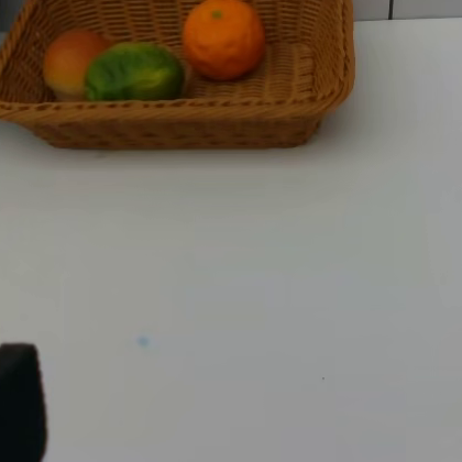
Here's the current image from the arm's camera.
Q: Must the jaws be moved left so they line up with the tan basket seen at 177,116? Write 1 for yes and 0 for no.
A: 1
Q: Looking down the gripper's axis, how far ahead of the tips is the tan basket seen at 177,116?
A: Looks like 15.0 inches.
